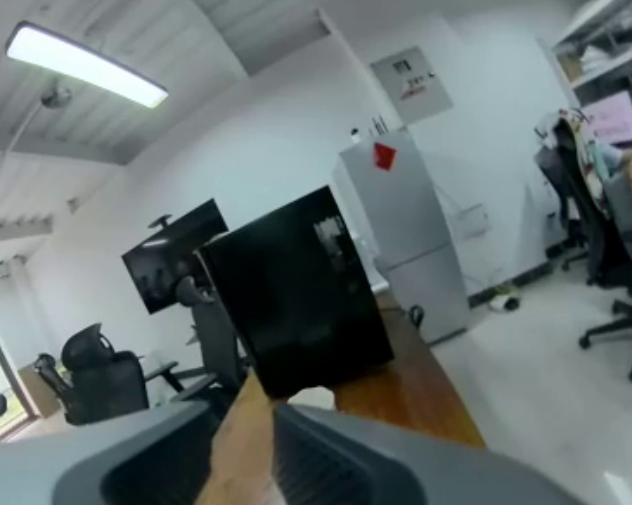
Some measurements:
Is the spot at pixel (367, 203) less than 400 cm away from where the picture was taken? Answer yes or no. Yes.
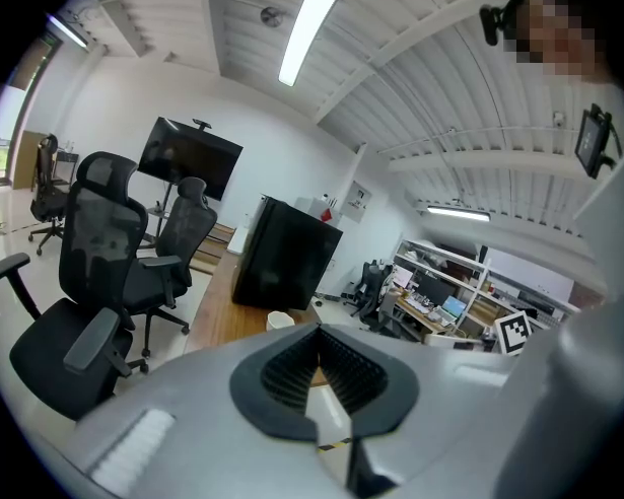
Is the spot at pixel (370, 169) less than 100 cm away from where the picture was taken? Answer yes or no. No.
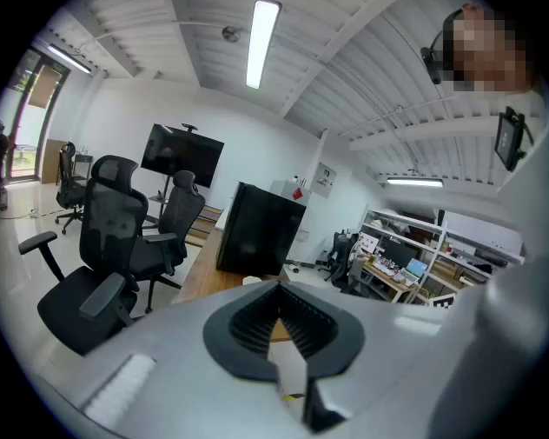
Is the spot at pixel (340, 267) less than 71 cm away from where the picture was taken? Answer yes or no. No.
